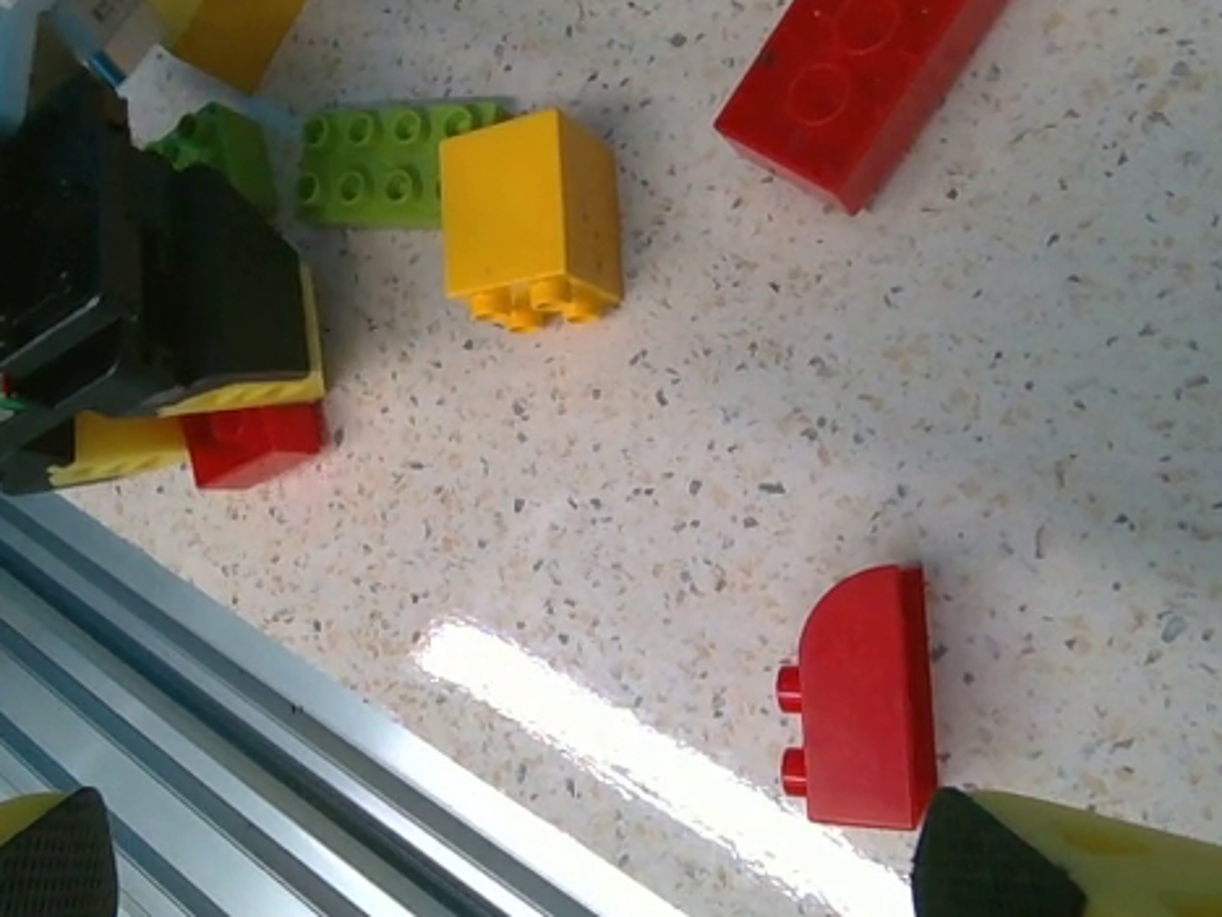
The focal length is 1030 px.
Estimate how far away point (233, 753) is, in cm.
31.2
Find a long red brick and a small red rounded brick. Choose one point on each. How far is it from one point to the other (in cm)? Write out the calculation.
Long red brick: at (878, 22), depth ~ 20.1 cm
Small red rounded brick: at (865, 701), depth ~ 18.5 cm
Gap across the image ~ 13.1 cm
Depth gap = 20.1 - 18.5 = 1.6 cm
Total distance = sqrt(gap across the image**2 + depth gap**2) = sqrt(13.1**2 + 1.6**2) = 13.2 cm
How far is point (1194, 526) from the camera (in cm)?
18.7
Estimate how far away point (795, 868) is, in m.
0.220
